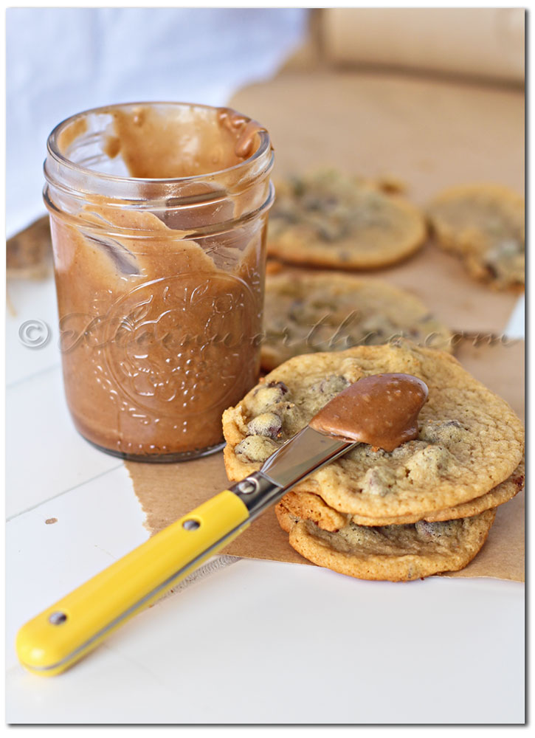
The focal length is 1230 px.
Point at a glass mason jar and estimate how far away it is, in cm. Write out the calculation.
Position in the image: (159, 271)
Edges: (153, 460), (162, 102)
Size in the image = sqrt((162 - 153)^2 + (460 - 102)^2) = 358 px
True size: about 10.6 cm
Depth = focal length * true size / size in the image = 1230 * 10.6 / 358 = 36.4 cm
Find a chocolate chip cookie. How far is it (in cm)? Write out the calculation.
Position in the image: (369, 472)
Edges: (223, 417), (522, 448)
Size in the image = sqrt((522 - 223)^2 + (448 - 417)^2) = 301 px
True size: about 8.6 cm
Depth = focal length * true size / size in the image = 1230 * 8.6 / 301 = 35.1 cm
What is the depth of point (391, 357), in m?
0.378
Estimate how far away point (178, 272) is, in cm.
35.3
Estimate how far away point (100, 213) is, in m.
0.350
